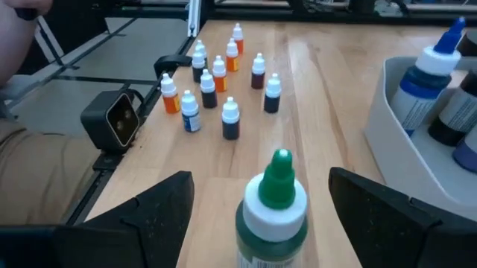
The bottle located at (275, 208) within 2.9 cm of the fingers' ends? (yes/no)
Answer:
Yes.
